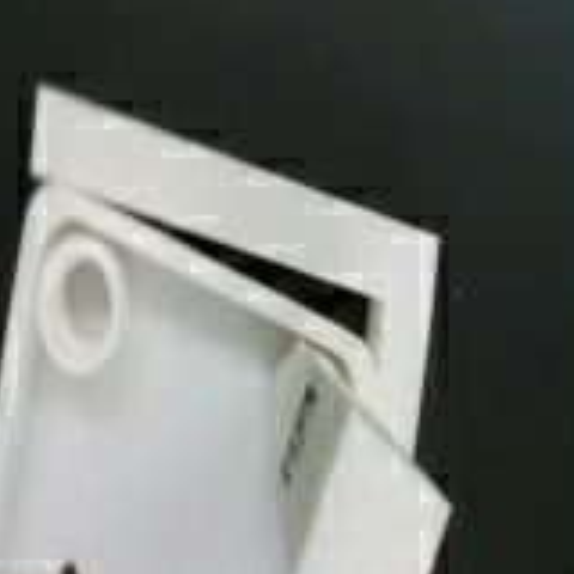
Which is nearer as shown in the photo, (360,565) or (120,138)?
(360,565)

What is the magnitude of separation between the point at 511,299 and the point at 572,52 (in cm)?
7.5

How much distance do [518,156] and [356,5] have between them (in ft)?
0.30

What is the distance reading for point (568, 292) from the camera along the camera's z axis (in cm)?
28.7

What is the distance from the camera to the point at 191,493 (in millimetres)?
266

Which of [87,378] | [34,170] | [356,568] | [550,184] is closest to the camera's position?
[356,568]

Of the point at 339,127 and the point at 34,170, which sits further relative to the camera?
the point at 339,127

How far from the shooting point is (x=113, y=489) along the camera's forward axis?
0.860ft

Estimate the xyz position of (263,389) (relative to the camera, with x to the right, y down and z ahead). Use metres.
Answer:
(-0.011, 0.027, 0.269)

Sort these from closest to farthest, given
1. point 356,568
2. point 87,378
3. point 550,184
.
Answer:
point 356,568
point 87,378
point 550,184

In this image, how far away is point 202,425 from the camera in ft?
0.87

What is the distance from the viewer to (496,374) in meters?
0.28

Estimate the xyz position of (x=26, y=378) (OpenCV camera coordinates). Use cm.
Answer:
(-11.2, 2.2, 24.4)

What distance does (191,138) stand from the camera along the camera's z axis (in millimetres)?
265

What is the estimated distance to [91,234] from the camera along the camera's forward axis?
238 mm

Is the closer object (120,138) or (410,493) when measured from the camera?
(410,493)

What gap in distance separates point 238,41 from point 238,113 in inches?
0.73

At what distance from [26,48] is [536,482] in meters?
0.27

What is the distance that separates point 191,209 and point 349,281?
0.232 feet

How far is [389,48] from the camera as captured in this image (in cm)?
27.5

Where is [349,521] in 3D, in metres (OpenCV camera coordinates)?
(0.016, 0.034, 0.144)

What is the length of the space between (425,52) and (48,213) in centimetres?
17.6

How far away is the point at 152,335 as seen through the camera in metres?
0.26
